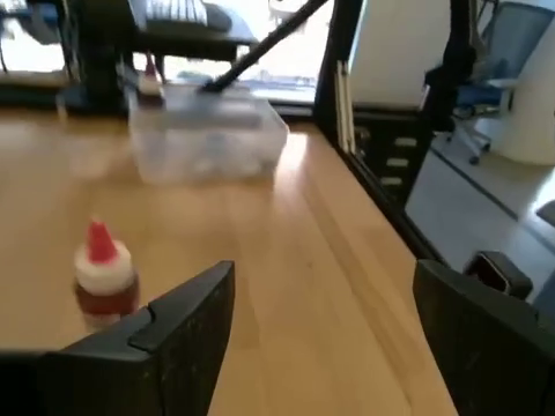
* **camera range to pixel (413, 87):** 73 cm
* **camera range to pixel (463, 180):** 251 cm
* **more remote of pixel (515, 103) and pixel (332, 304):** Pixel (515, 103)
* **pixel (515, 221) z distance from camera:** 216 cm
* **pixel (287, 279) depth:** 35 cm
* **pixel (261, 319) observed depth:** 31 cm
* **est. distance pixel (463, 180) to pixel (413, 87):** 204 cm
